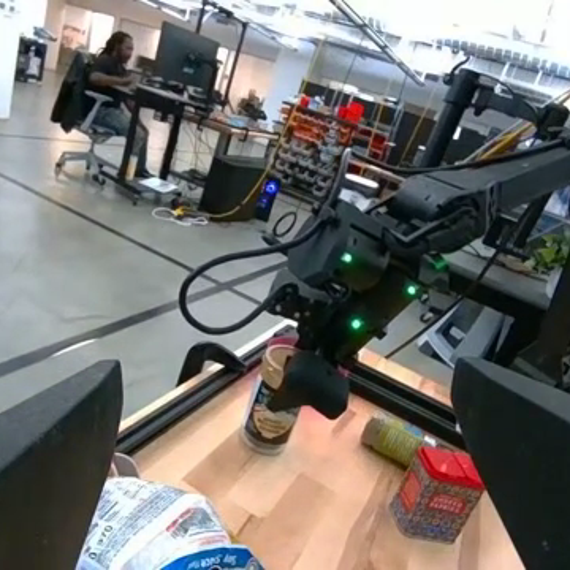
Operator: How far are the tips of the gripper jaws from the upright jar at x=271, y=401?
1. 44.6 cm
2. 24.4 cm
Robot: 1. 44.6 cm
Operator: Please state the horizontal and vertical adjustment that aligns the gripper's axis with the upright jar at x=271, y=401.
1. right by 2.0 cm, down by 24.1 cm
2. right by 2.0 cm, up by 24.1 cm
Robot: 1. right by 2.0 cm, down by 24.1 cm
